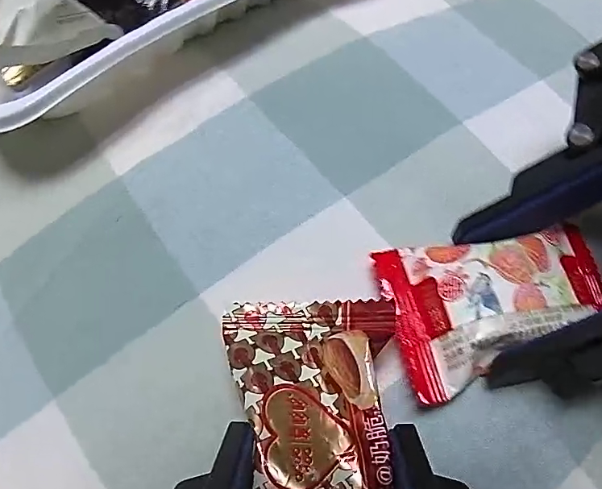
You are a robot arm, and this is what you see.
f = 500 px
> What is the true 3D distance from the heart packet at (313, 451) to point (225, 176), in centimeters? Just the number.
9
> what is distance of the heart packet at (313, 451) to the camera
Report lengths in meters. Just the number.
0.10
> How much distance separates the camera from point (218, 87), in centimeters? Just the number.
17
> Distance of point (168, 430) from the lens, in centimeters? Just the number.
12
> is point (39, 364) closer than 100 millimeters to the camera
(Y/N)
N
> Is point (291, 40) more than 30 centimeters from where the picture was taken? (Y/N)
N
